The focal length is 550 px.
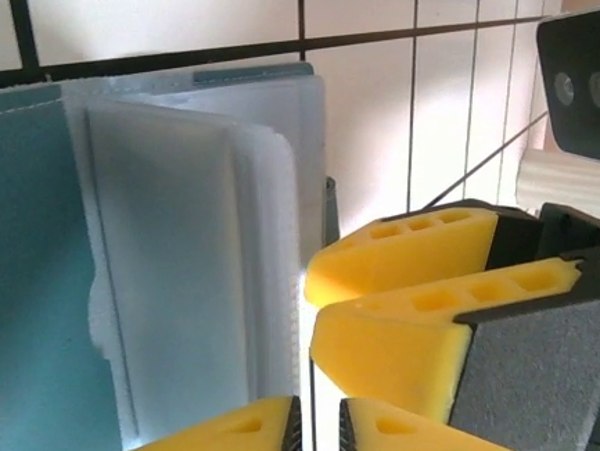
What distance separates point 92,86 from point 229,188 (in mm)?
54

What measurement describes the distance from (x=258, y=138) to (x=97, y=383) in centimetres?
8.9

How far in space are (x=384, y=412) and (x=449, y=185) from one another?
288mm

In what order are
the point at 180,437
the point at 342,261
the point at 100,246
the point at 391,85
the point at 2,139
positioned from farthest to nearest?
the point at 391,85
the point at 342,261
the point at 100,246
the point at 2,139
the point at 180,437

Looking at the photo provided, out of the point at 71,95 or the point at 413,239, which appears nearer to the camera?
the point at 71,95

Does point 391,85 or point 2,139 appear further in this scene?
point 391,85

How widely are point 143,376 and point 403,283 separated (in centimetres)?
8.2

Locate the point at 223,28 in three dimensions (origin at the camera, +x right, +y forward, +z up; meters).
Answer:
(-0.022, 0.156, 0.056)

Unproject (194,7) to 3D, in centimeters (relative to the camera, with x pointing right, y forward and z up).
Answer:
(-2.8, 14.5, 5.8)

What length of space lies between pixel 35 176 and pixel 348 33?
138mm

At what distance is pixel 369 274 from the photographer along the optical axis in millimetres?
170

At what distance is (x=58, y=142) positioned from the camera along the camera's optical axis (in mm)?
119

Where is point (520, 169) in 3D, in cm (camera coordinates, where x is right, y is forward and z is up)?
(21.5, 52.6, 5.4)

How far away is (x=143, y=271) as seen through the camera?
0.122 meters

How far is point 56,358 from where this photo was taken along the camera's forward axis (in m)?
0.129

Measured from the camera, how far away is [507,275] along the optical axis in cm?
13.0

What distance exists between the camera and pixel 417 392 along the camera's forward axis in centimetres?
11.8

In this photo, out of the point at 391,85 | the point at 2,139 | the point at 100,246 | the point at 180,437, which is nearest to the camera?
the point at 180,437

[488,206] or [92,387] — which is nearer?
[92,387]

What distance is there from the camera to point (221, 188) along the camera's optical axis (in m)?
0.093

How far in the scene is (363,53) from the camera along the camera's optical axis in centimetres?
22.7

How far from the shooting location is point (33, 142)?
0.377ft

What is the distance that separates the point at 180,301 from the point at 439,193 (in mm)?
253
